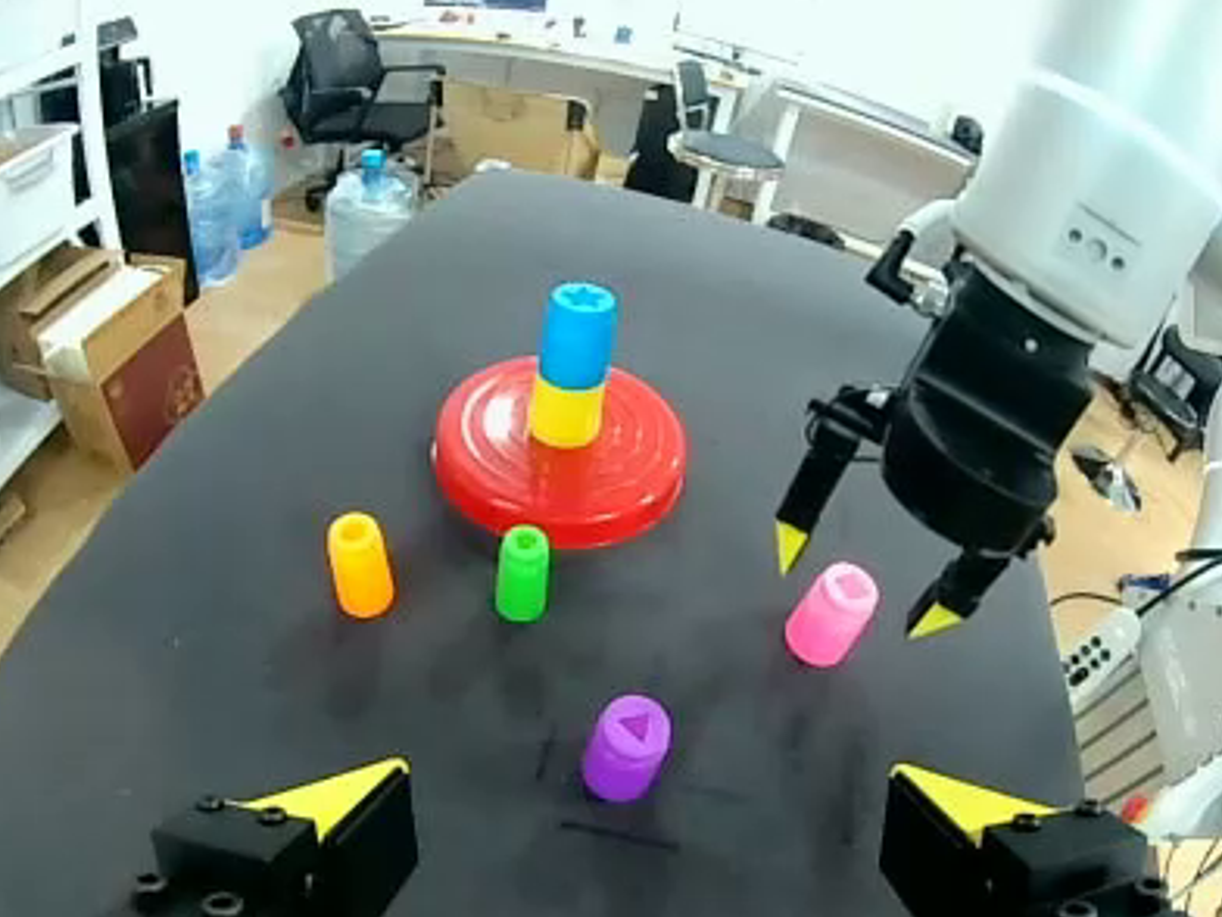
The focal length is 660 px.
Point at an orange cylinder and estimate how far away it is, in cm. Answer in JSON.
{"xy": [360, 569], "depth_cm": 31.2}
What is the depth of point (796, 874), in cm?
29.0
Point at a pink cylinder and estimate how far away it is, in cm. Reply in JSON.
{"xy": [837, 603], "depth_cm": 35.1}
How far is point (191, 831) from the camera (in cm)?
7.2
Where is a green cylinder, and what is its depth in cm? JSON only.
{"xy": [525, 547], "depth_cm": 34.2}
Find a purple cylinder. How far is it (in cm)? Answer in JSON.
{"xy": [631, 740], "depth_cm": 27.3}
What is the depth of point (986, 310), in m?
0.215
